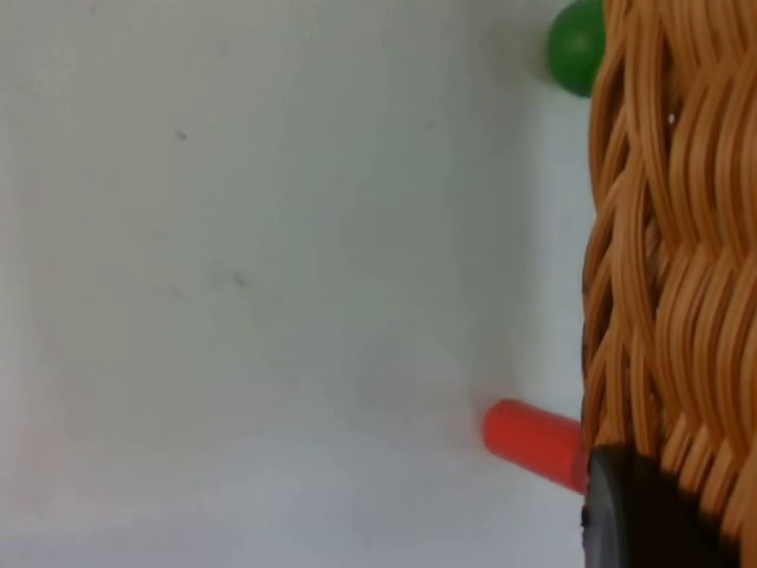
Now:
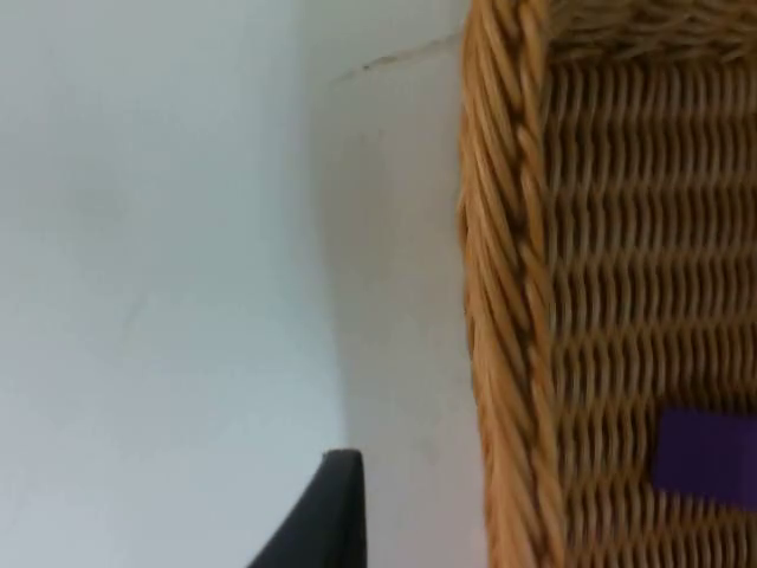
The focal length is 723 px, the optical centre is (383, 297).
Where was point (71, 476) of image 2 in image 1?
out of view
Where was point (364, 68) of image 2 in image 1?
out of view
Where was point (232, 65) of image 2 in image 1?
out of view
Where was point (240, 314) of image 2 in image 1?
out of view
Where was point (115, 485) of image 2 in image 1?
out of view
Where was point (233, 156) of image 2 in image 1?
out of view
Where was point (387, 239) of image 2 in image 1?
out of view
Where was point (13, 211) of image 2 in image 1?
out of view
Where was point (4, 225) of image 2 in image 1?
out of view
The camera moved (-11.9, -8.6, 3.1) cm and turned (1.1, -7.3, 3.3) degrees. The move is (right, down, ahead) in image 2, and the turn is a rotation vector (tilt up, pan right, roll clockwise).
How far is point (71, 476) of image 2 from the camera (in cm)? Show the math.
Match in image 1: out of view, so can't triangulate
Estimated depth ≈ 19.5 cm
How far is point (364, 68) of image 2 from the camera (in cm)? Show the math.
Match in image 1: out of view, so can't triangulate
Estimated depth ≈ 21.5 cm
